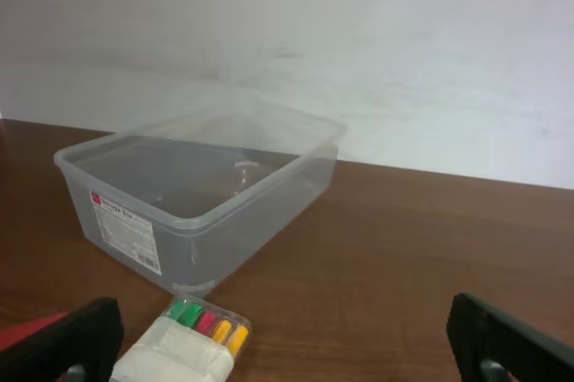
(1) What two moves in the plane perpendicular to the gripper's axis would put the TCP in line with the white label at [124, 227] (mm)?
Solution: 138 millimetres to the left, 84 millimetres down
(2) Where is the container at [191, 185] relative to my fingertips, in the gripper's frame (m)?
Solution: 0.137 metres to the left, 0.136 metres down, 0.376 metres forward
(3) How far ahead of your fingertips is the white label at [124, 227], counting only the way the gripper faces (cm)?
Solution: 17.9 centimetres
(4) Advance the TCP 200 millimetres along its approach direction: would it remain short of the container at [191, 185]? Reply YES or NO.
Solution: YES
